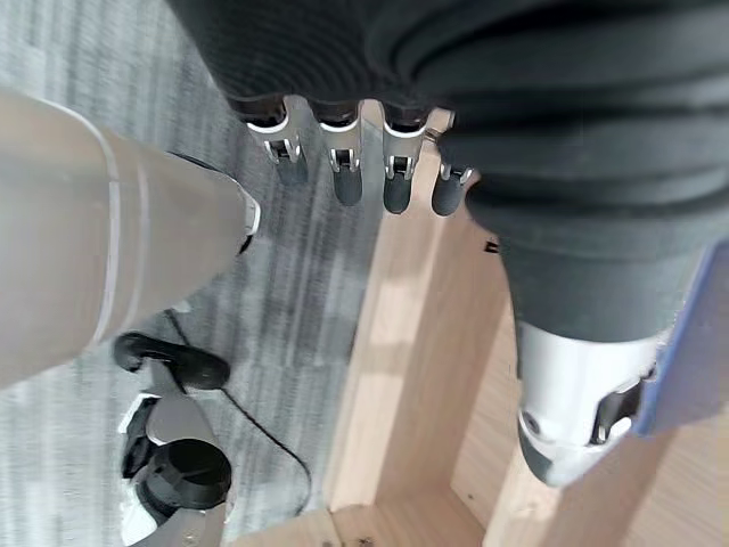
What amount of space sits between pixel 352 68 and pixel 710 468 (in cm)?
72.3

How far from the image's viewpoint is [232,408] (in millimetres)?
683

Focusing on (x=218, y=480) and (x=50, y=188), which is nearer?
(x=50, y=188)

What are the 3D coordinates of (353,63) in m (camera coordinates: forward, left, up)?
(0.065, 0.003, 0.041)

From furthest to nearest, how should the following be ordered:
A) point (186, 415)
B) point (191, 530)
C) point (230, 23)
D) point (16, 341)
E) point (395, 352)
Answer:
point (395, 352) → point (186, 415) → point (191, 530) → point (16, 341) → point (230, 23)

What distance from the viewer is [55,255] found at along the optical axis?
4.80 inches

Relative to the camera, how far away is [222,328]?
0.633 meters

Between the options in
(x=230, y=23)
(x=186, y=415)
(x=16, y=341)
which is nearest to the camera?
(x=230, y=23)

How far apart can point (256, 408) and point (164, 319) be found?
0.798 feet

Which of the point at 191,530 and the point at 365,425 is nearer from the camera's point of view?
the point at 191,530

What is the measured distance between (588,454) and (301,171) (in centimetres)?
14.8

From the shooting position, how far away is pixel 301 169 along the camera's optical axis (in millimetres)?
163

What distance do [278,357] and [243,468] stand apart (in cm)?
24.9

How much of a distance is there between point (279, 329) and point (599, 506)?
1.846 feet

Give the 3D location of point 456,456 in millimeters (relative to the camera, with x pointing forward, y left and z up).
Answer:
(900, -211, -412)

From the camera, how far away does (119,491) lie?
2.093ft

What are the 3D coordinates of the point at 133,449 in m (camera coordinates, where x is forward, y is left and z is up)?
(0.384, 0.255, -0.168)

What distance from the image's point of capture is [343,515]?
0.774 metres

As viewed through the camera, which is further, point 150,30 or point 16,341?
point 150,30

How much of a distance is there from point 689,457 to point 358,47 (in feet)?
2.388

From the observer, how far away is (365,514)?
78.6 centimetres

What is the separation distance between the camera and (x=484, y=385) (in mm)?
846

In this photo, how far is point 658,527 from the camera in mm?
558
